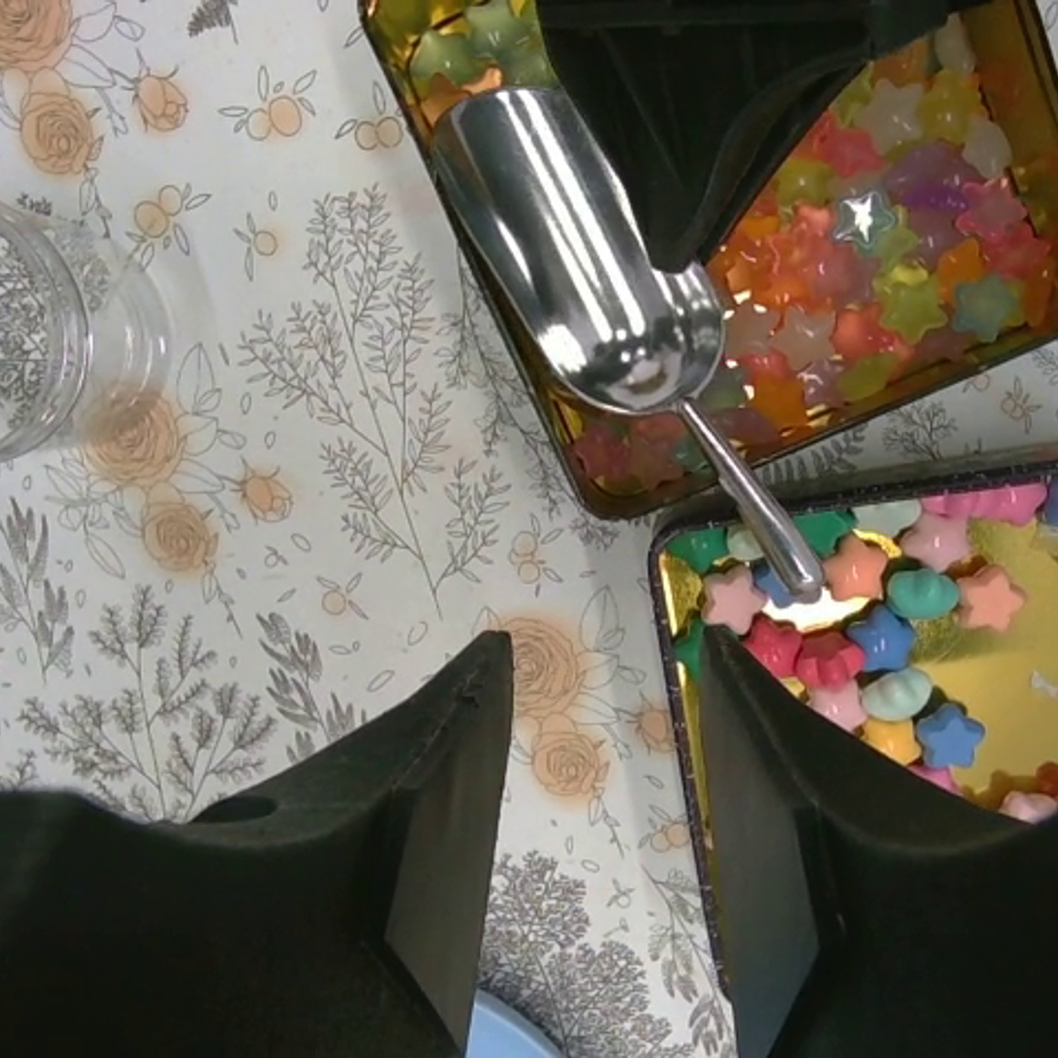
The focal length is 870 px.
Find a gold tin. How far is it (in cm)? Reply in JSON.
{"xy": [1021, 89], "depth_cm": 25.0}
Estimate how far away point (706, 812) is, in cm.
29.1
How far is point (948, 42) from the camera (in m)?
0.266
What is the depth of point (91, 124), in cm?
29.9
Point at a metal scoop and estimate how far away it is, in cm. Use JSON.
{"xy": [629, 331], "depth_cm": 25.6}
